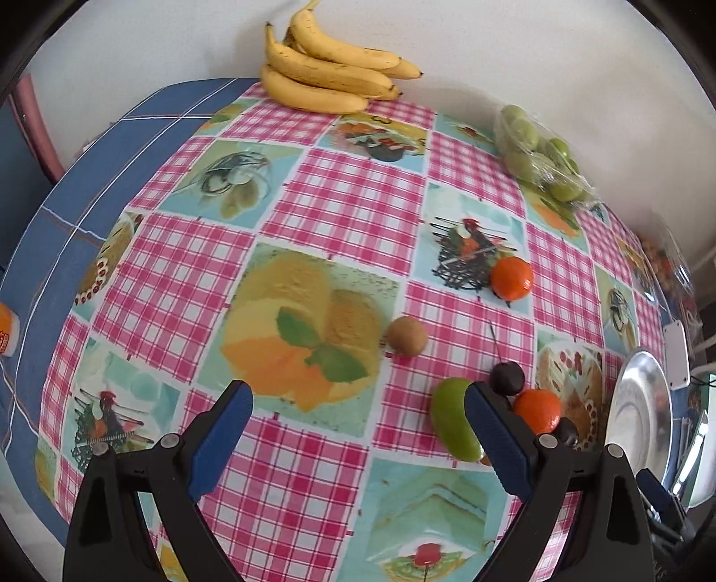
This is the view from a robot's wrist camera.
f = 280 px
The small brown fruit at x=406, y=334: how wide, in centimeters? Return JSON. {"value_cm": 2.7}
